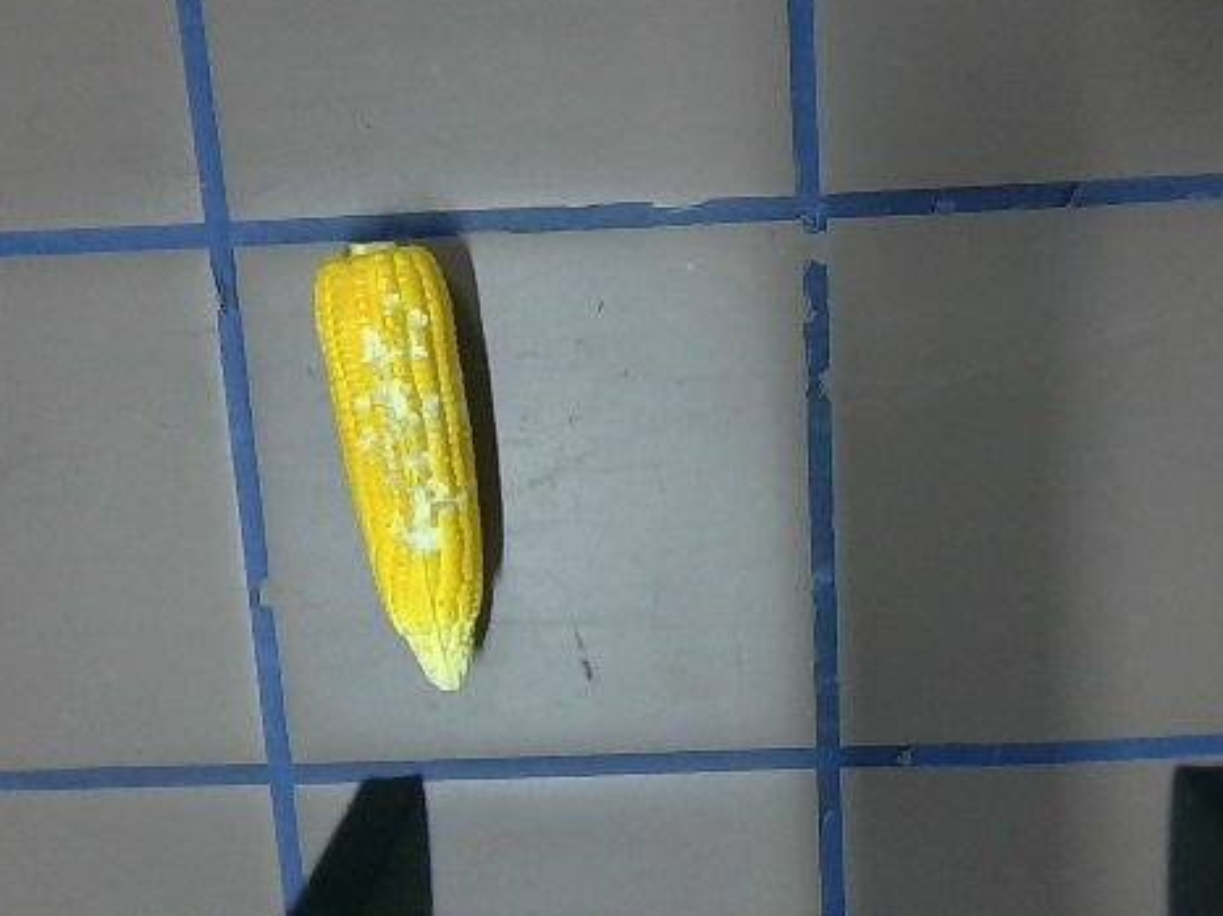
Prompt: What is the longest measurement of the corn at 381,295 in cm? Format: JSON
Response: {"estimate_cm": 18.0}

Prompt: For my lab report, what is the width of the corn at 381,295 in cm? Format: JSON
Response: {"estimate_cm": 4.6}

